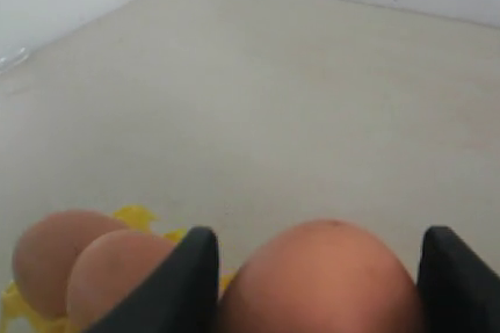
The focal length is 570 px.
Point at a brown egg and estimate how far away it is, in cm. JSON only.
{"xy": [319, 332], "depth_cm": 8.7}
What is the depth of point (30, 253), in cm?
21.9
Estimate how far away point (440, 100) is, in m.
0.34
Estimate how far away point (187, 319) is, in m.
0.09
